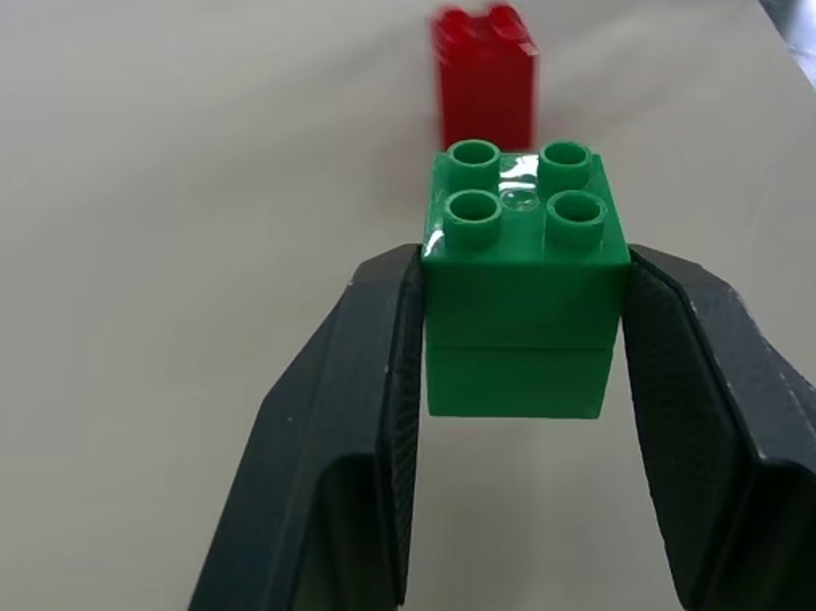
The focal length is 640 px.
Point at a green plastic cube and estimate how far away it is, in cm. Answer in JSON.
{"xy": [524, 249], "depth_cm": 9.5}
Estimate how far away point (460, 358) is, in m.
0.103
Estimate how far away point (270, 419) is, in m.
0.064
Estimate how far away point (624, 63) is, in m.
0.255
